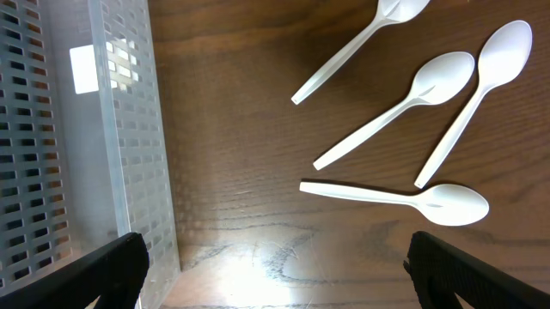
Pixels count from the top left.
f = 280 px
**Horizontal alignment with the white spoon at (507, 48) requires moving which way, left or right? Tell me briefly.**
Right, that's it.

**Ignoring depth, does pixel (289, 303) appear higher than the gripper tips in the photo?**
No.

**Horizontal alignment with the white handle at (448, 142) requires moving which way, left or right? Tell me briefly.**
Right, that's it.

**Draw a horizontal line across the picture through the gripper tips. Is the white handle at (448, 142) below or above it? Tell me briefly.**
The white handle at (448, 142) appears above the gripper tips in the picture.

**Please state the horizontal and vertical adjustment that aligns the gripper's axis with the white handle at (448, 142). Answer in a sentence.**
Move the gripper 154 millimetres to the right and 21 millimetres down.

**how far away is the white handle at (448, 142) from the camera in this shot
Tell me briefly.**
Roughly 245 millimetres.

